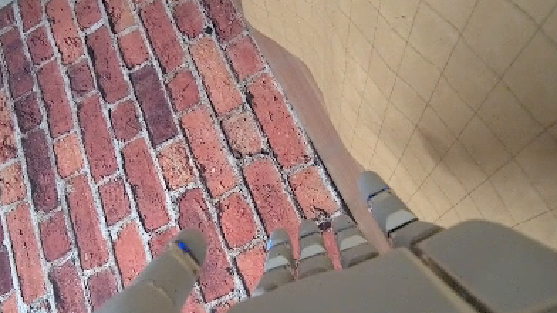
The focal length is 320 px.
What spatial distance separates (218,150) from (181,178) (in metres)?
0.09

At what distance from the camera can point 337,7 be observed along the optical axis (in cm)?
24.9

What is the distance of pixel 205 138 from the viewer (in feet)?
1.99

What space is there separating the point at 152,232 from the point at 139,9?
475 mm

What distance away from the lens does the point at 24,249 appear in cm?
58.5

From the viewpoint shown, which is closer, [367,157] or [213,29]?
[367,157]

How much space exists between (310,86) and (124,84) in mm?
458

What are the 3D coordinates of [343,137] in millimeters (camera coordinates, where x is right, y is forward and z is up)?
(72, 368, 18)

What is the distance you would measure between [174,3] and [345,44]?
0.60m

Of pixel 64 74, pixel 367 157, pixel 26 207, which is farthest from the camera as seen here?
pixel 64 74

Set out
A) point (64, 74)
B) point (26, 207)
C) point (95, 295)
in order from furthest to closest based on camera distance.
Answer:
point (64, 74) > point (26, 207) > point (95, 295)

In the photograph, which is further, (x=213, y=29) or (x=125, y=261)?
(x=213, y=29)

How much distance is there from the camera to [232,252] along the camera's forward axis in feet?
1.72

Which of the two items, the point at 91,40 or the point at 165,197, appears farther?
the point at 91,40

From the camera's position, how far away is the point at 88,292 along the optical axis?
536 millimetres

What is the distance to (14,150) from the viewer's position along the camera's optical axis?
0.67 meters

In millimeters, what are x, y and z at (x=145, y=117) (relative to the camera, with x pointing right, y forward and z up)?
(-270, 642, 70)

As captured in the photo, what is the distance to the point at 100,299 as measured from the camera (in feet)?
1.74

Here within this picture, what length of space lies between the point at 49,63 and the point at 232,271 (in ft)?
2.04

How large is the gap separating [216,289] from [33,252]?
15.07 inches

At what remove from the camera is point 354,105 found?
0.968 feet

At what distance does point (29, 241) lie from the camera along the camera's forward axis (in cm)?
58.9

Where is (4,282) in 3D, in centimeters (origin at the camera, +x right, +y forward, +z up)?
(-54.4, 58.1, -22.9)
